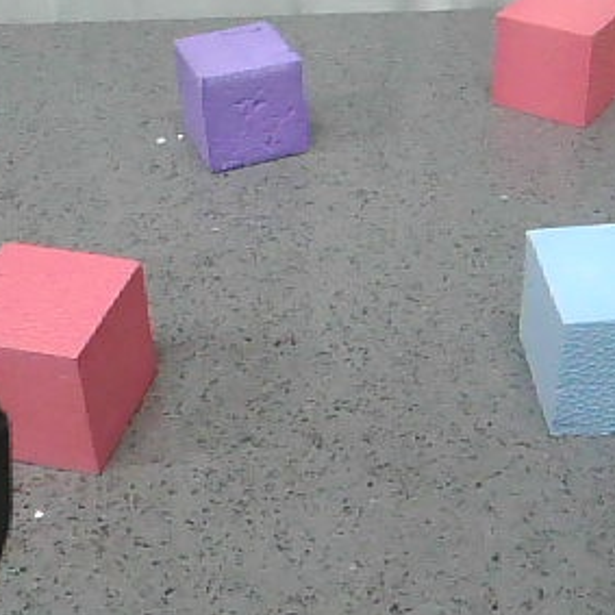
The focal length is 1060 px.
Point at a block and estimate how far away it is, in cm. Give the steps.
Position in the image: (57, 324)
Opposite edges: (25, 462), (58, 250)
Apparent size = √((58 − 25)² + (462 − 250)²) = 215 px
True size ≈ 8.4 cm
Depth = focal length × true size ÷ apparent size = 1060 × 8.4 ÷ 215 = 41.4 cm
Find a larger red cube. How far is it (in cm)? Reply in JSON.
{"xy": [559, 38], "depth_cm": 60.6}
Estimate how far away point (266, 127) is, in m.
0.597
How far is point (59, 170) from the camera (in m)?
0.609
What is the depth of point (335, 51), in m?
0.728
